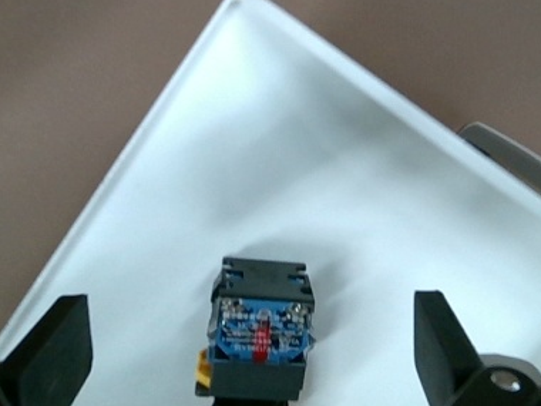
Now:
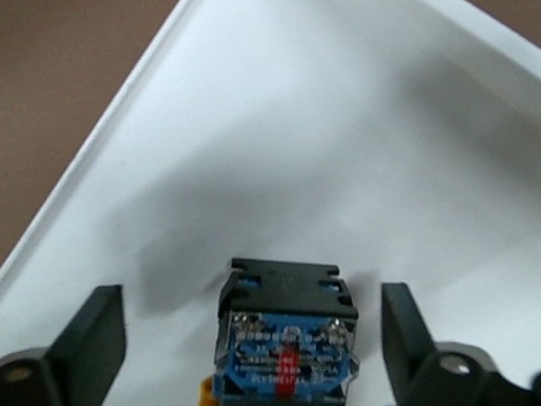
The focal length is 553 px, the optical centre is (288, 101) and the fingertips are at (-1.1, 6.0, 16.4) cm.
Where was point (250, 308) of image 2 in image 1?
[234, 295]
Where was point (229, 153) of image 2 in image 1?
[221, 179]
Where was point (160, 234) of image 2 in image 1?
[169, 238]
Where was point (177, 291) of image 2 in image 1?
[182, 281]
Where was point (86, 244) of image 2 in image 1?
[114, 244]
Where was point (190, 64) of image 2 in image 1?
[189, 113]
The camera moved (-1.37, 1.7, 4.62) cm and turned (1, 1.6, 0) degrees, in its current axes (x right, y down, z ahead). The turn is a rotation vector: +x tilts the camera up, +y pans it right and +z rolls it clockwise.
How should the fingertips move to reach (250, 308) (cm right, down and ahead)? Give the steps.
In image 1: (234, 295)
Lens distortion: small
With the camera's turn undone = (234, 295) rotated by (-1, -1.6, 0) degrees = (218, 307)
Shift in x = 218 - 250 = -32 px
Pixels from centre = 218 - 288 = -70 px
Depth = (focal length * move right - pixels from centre * move ahead) / shift = (553 * (-1.37) - (-70) * 4.62) / (-32) = (-757.61 - (-323.4)) / (-32) = -434.21 / (-32) = 13.6 cm
Right of the camera = (x - centre x) * depth / focal length = (250 - 288) * 13.6 / 553 = -0.9 cm
Down from the camera = (y - centre y) * depth / focal length = (308 - 101) * 13.6 / 553 = 5.1 cm
Offset = (right, down, depth) - fingertips = (-0.9, 5.1, 13.6) - (-1.1, 6.0, 16.4) = (0.2, -0.9, -2.8) cm
Between the fingers? maybe
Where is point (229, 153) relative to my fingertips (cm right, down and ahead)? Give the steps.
In image 1: (221, 179)
Lens distortion: small
With the camera's turn undone = (221, 179) rotated by (-1, -1.6, 0) degrees = (205, 189)
Shift in y = 189 - 153 = 36 px
Pixels from centre = 189 - 101 = 88 px
Depth = (focal length * move down - pixels from centre * move ahead) / shift = (553 * 1.7 - 88 * 4.62) / 36 = (940.1 - 406.56) / 36 = 533.54 / 36 = 14.8 cm
Right of the camera = (x - centre x) * depth / focal length = (229 - 288) * 14.8 / 553 = -1.6 cm
Down from the camera = (y - centre y) * depth / focal length = (153 - 101) * 14.8 / 553 = 1.4 cm
Offset = (right, down, depth) - fingertips = (-1.6, 1.4, 14.8) - (-1.1, 6.0, 16.4) = (-0.5, -4.6, -1.6) cm
Between the fingers? no
